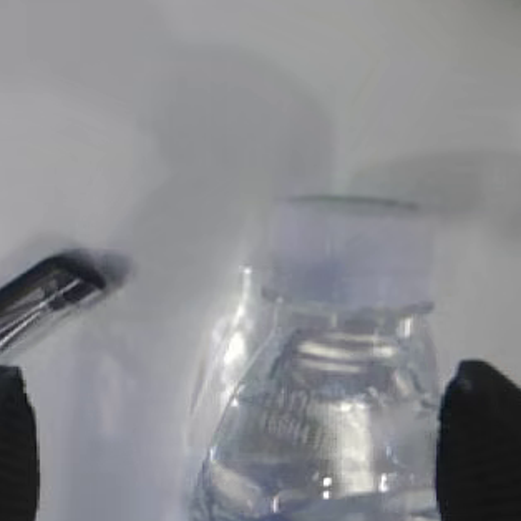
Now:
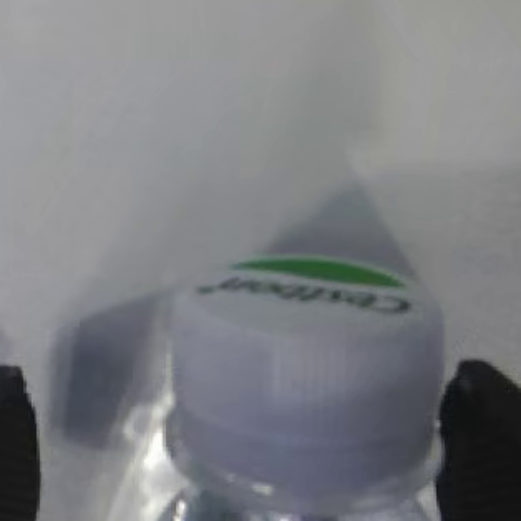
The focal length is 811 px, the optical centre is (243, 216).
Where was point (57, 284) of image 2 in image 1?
[176, 223]
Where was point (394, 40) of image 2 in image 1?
[403, 61]
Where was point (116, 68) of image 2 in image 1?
[223, 77]
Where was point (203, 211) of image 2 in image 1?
[277, 173]
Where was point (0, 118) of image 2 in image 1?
[145, 109]
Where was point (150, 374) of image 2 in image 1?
[237, 288]
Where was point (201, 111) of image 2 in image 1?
[278, 106]
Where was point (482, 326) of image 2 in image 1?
[464, 254]
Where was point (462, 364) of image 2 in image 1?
on the gripper
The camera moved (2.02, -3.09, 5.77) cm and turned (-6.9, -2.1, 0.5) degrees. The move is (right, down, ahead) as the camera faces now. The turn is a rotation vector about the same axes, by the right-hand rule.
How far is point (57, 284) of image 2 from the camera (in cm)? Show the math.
Same point in image 1: (176, 223)
Lens distortion: small
Without the rotation = (176, 223) rotated by (6.9, 2.1, -0.5) degrees = (205, 126)
Parallax in y = 126 − 284 = -158 px
Pixels from centre = 126 − 216 = -90 px
Depth = (focal length × move down − pixels from centre × move ahead) / parallax = (811 × (-3.09) − (-90) × 5.77) / (-158) = (-2505.99 − (-519.3)) / (-158) = -1986.69 / (-158) = 12.6 cm
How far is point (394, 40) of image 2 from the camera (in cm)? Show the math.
Same point in image 1: (403, 61)
Lens distortion: small
Without the rotation = (403, 61) rotated by (6.9, 2.1, -0.5) degrees = (438, -46)
Parallax in y = -46 − 40 = -86 px
Pixels from centre = -46 − 216 = -262 px
Depth = (focal length × move down − pixels from centre × move ahead) / parallax = (811 × (-3.09) − (-262) × 5.77) / (-86) = (-2505.99 − (-1511.74)) / (-86) = -994.25 / (-86) = 11.6 cm
